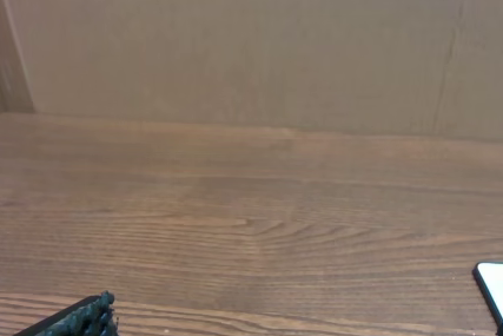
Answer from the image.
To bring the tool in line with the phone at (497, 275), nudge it right.
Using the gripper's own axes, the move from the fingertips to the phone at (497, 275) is 176 mm to the right, 148 mm down and 194 mm forward.
